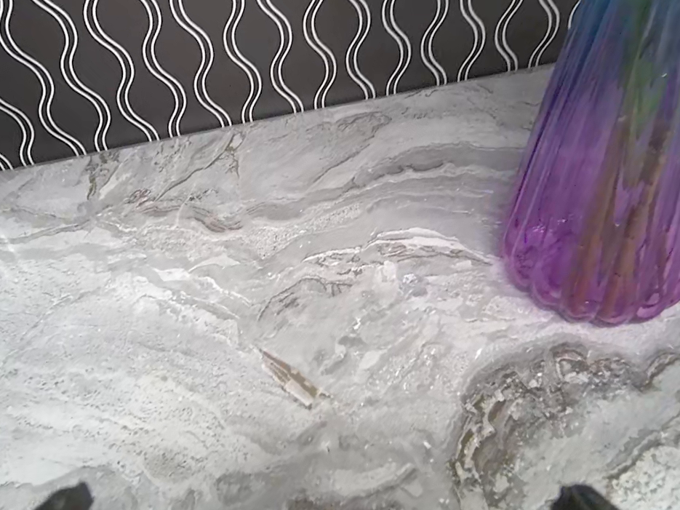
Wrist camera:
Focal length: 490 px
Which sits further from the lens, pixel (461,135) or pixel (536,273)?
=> Pixel (461,135).
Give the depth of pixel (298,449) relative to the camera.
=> 25.8 centimeters.
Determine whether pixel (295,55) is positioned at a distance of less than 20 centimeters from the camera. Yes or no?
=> No.
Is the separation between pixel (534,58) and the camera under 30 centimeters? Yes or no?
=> No.
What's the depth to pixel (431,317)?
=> 30.7 centimeters.
